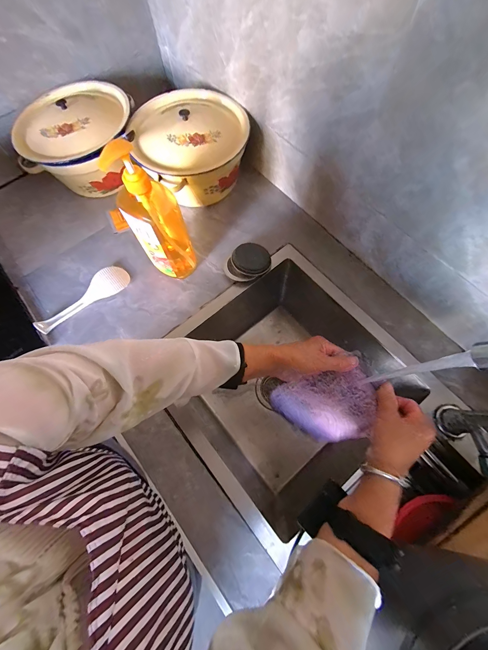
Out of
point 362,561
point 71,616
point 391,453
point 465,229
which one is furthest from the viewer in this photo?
point 465,229

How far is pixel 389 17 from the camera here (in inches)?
11.77

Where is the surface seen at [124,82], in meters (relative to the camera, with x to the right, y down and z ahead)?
(-0.293, -0.597, 0.645)

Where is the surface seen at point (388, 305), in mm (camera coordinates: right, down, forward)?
(295, -40, 536)

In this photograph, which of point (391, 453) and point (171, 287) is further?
point (171, 287)

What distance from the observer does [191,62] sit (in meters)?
0.590

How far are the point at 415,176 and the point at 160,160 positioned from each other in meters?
0.448

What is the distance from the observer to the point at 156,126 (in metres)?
0.536

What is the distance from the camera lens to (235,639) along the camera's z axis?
0.252 metres

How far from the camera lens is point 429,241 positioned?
16.73 inches

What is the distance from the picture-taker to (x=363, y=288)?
56.7 cm

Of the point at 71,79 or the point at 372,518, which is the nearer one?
the point at 372,518

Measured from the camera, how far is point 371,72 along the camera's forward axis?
0.346 meters

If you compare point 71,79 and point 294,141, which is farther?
point 71,79

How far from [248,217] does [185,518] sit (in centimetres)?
60.7

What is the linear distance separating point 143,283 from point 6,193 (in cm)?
43.1

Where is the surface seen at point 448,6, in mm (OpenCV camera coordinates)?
(204, -319, 263)

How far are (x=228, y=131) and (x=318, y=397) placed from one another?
0.535 metres

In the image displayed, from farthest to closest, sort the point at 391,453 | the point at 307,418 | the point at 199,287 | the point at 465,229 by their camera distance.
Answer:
the point at 199,287, the point at 307,418, the point at 465,229, the point at 391,453

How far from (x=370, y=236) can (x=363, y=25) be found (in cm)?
29.0

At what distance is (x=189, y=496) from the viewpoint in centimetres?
42.6

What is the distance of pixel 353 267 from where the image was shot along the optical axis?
58.6 centimetres

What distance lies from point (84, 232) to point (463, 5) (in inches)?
27.28
